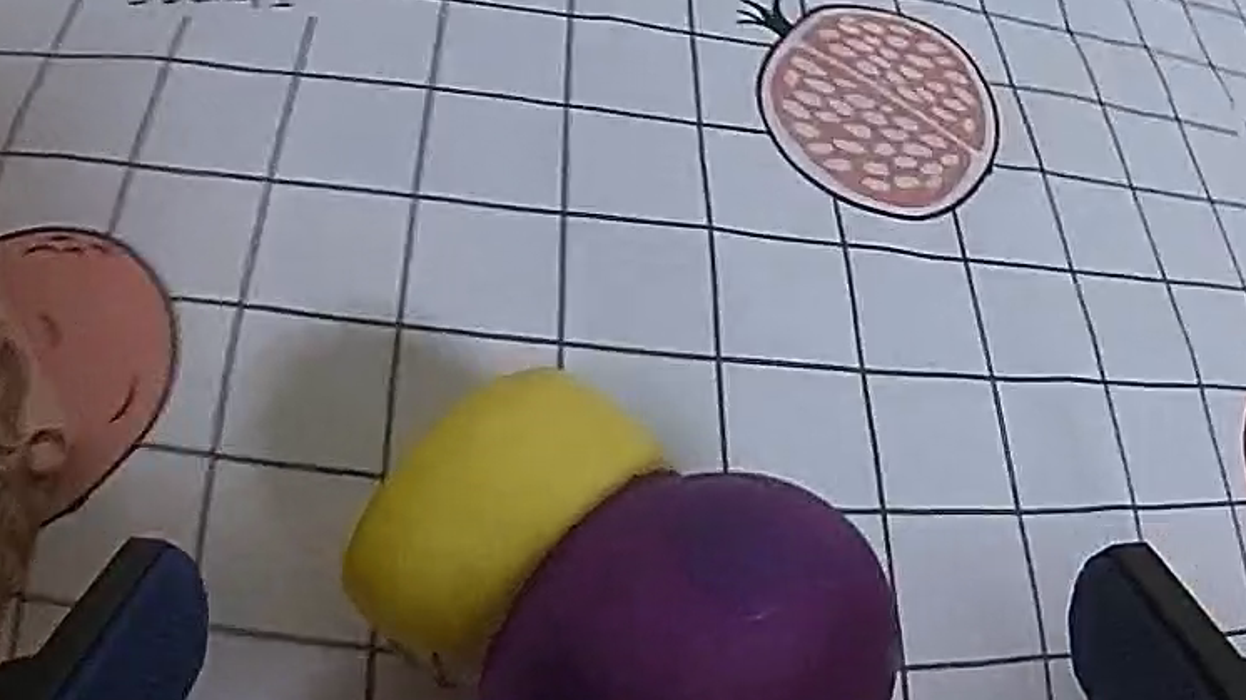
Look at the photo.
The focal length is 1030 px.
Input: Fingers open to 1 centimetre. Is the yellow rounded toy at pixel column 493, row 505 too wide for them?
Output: Yes
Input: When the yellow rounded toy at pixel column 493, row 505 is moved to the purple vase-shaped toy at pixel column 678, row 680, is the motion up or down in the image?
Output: Down
